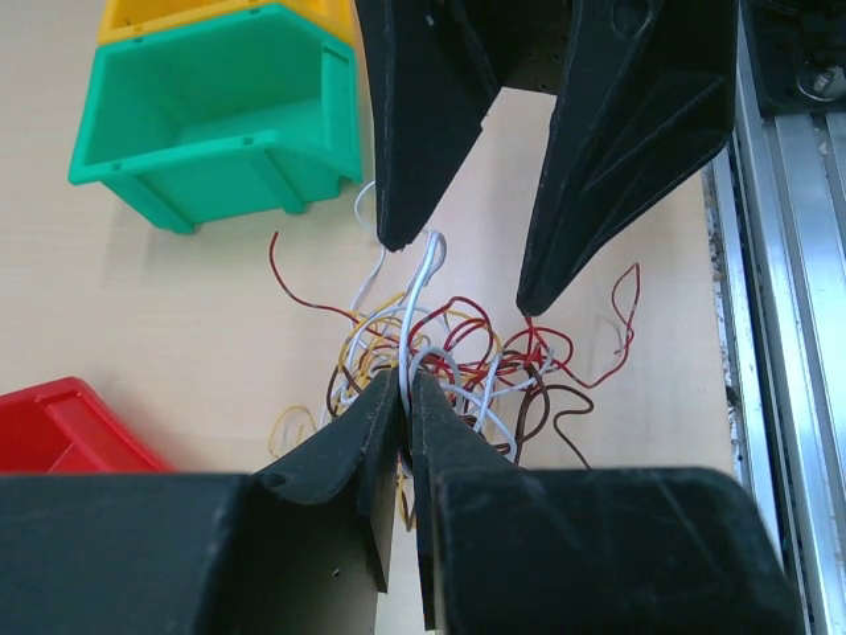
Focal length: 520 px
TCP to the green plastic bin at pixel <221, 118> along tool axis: 32 cm
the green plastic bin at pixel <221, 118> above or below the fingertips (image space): above
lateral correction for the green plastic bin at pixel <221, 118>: left
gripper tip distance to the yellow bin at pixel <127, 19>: 41 cm
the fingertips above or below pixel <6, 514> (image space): above
